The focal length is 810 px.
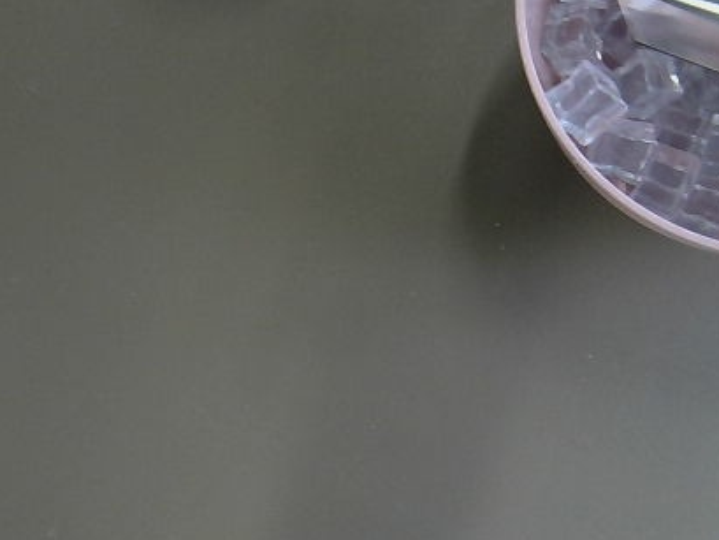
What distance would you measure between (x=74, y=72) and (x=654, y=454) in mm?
352

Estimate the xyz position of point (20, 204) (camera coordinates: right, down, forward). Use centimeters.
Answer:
(-17.8, -3.4, 43.7)

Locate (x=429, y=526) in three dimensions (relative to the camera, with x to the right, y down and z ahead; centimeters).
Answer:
(3.3, 12.2, 38.1)

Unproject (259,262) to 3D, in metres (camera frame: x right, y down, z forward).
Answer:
(-0.050, -0.003, 0.412)

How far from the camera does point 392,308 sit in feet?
1.305

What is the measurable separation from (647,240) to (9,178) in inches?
12.94

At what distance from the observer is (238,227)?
416 millimetres

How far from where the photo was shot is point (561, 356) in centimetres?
38.2

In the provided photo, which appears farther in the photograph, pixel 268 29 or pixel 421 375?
pixel 268 29

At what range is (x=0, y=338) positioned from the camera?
1.407 ft

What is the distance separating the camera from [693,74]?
1.090ft

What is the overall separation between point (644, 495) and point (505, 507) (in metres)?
0.064

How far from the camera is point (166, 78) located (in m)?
0.433

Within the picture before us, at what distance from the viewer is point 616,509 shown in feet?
1.209

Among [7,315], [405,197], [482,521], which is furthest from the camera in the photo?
[7,315]

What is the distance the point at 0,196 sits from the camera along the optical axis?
1.443 feet

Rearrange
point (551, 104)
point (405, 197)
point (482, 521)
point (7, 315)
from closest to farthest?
point (551, 104) < point (482, 521) < point (405, 197) < point (7, 315)

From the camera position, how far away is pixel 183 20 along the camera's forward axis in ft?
1.432

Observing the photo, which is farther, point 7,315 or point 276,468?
point 7,315

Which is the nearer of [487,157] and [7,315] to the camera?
[487,157]

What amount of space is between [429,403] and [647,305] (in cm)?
11.3

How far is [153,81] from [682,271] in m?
0.284

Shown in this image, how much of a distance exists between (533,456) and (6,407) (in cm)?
26.8
